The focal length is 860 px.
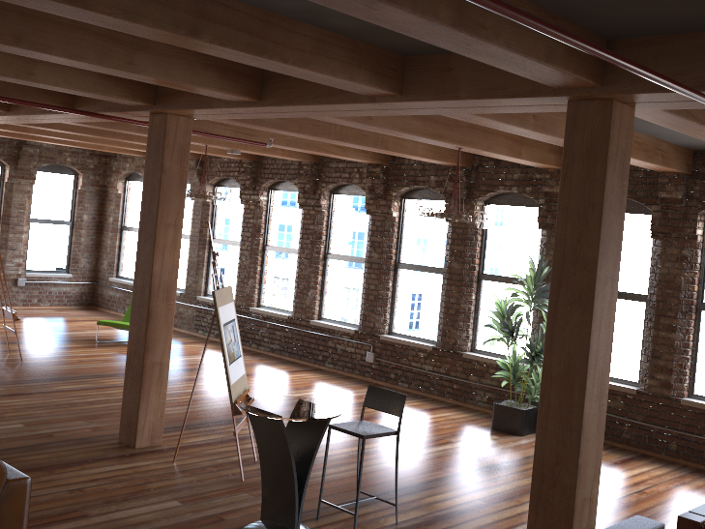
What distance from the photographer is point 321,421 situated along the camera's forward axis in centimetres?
614

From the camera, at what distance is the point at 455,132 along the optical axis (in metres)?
8.52

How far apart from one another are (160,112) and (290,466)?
11.9 ft

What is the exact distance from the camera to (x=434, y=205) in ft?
28.0

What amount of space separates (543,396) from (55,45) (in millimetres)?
3734

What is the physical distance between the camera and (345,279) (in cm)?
1307

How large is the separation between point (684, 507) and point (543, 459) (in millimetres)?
3395

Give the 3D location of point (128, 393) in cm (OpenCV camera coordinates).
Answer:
(-208, 119, 807)

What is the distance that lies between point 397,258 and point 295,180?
2.37 m

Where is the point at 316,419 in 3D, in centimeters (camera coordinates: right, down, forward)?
(-24, 103, 578)

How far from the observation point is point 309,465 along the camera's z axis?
19.8 feet

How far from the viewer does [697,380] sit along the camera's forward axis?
9343mm

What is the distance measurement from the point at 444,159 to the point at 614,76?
6.17 meters

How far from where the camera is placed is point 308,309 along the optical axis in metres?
13.4

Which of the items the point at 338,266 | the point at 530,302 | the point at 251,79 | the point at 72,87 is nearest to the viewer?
the point at 251,79

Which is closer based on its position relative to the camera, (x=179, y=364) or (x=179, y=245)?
(x=179, y=245)

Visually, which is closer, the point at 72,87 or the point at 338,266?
the point at 72,87

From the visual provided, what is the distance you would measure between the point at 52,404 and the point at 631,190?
6.82 m

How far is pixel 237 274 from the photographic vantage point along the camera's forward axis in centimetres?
1467

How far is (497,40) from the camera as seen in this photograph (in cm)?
392

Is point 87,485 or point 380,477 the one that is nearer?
point 87,485

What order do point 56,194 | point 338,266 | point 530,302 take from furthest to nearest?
point 56,194 → point 338,266 → point 530,302

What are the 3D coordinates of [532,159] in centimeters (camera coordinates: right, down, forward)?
(203, -119, 958)
